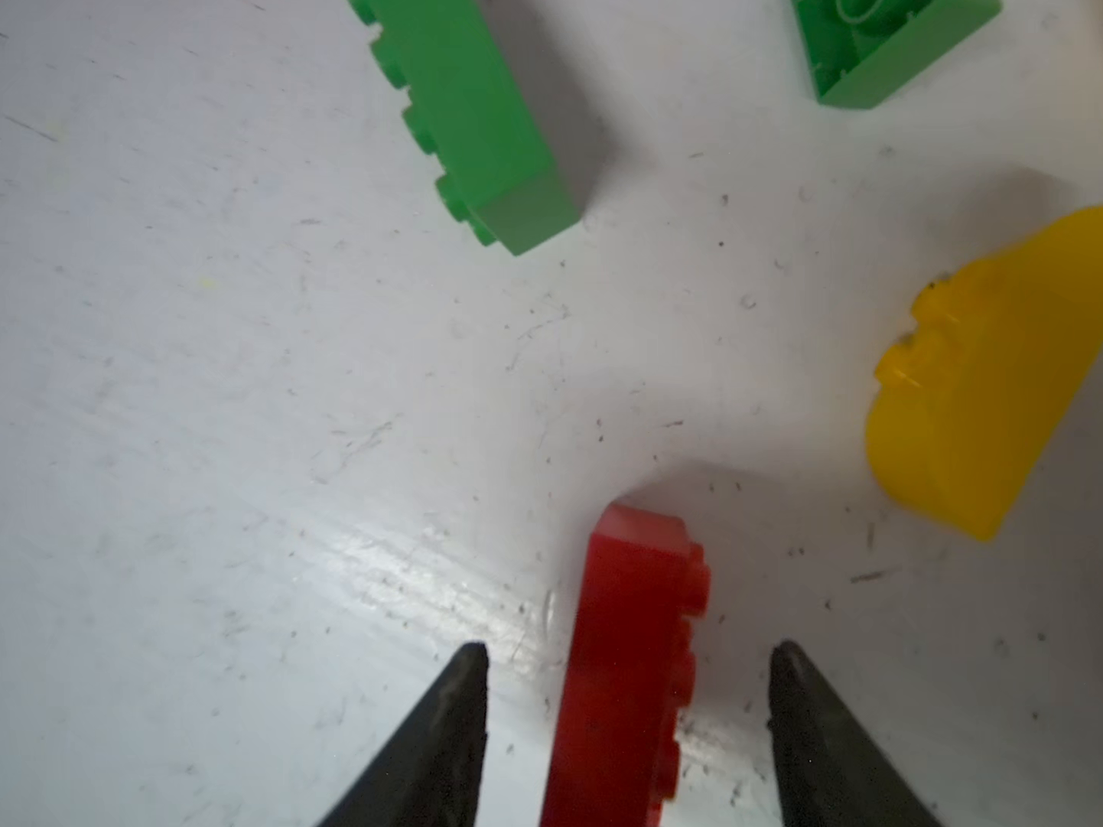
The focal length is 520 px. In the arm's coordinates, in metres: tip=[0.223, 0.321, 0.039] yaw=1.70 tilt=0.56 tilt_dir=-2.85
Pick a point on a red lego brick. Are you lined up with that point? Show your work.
Red lego brick: pixel (645, 574)
Where the gripper would land: (633, 670)
Offset right in the picture ~ 0.002 m
Offset up in the picture ~ 0.017 m
Picture right, in the arm's axes = (cos(yaw), sin(yaw)) = (cos(1.70), sin(1.70)) = (-0.129, 0.992)
Picture up, in the arm's axes = (-sin(yaw), cos(yaw)) = (-0.992, -0.129)
Move = offset right * picture right + offset up * picture up = 0.002 * (-0.129, 0.992) + 0.017 * (-0.992, -0.129) = (-0.017, 0.000) m
Target = tip + move = (0.223, 0.321) + (-0.017, 0.000) = (0.206, 0.321) m
Distance to move = sqrt((-0.017)**2 + 0.000**2) = 0.017 m
Lined up (within 0.02 m)? 0.017 < 0.02, so yes
